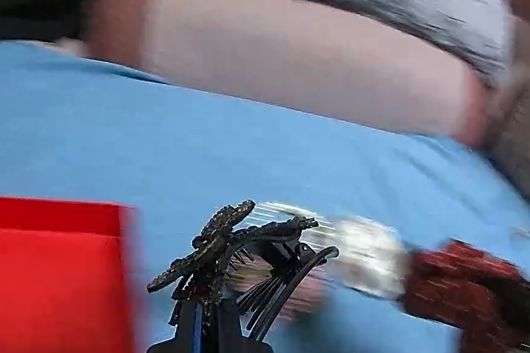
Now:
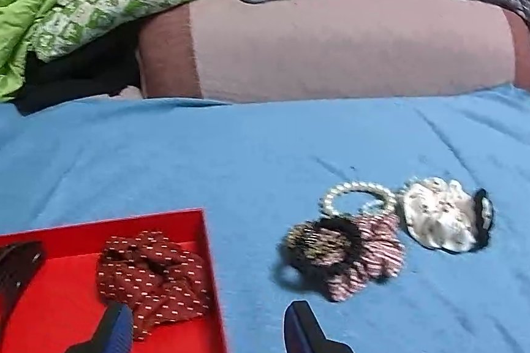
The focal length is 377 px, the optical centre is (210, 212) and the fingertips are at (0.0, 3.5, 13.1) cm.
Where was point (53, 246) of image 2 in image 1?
out of view
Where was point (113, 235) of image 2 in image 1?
[27, 215]
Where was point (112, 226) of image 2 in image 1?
[28, 205]
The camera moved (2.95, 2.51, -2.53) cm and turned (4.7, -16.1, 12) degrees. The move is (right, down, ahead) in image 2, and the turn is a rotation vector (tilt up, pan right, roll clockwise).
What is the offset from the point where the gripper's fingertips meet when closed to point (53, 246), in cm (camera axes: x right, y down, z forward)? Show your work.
In image 1: out of view, so can't triangulate
Estimated depth ≈ 31.5 cm
Right of the camera ≈ -14.0 cm
Down from the camera ≈ 3.0 cm
Offset = (right, down, depth) - fingertips = (-14.0, 3.0, 31.5) - (0.0, 3.5, 13.1) = (-14.0, -0.5, 18.4) cm
Is that point where the fingertips would close? no
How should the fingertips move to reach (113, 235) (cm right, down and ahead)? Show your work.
In image 1: (27, 215)
Lens distortion: too large to triangulate
Estimated depth ≈ 31.6 cm
Right of the camera ≈ -8.3 cm
Down from the camera ≈ 2.0 cm
Offset = (right, down, depth) - fingertips = (-8.3, 2.0, 31.6) - (0.0, 3.5, 13.1) = (-8.3, -1.5, 18.5) cm
Is that point where the fingertips would close? no
